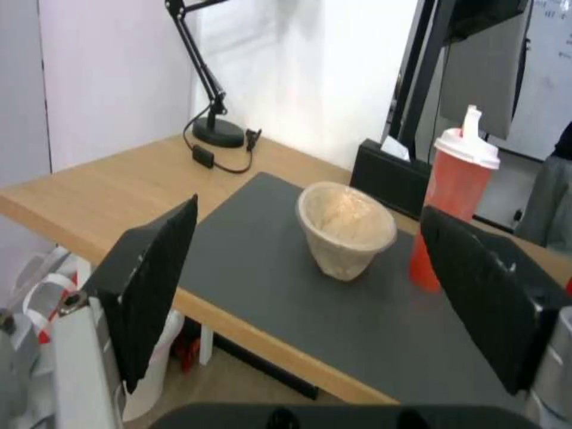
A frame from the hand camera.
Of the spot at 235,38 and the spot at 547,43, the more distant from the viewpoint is the spot at 547,43.
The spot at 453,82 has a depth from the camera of 197.5 cm.
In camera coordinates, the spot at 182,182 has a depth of 56.3 cm.
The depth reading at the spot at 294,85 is 92.4 cm.
